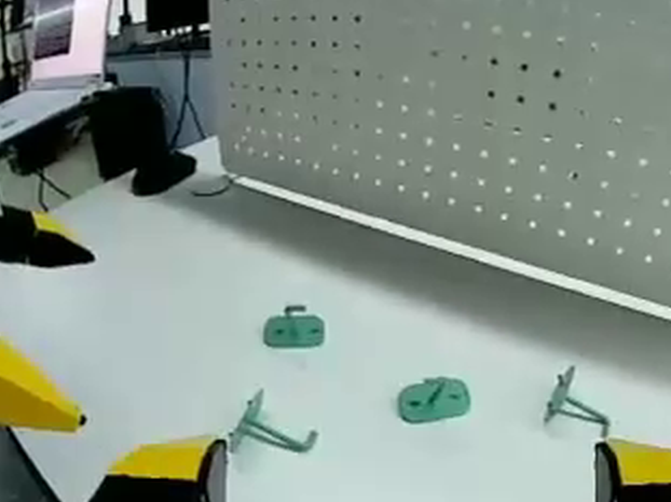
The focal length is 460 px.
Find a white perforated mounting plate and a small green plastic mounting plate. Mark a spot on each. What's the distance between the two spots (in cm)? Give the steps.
White perforated mounting plate: pixel (631, 67), depth: about 28.2 cm
Small green plastic mounting plate: pixel (441, 397), depth: about 26.7 cm
Difference across the image: about 26.0 cm
Depth difference = 28.2 - 26.7 = 1.5 cm
Total distance = sqrt(difference across the image^2 + depth difference^2) = sqrt(26.0^2 + 1.5^2) = 26.0 cm
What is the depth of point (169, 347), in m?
0.299
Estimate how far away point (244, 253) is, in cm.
41.5
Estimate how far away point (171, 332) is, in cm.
31.3
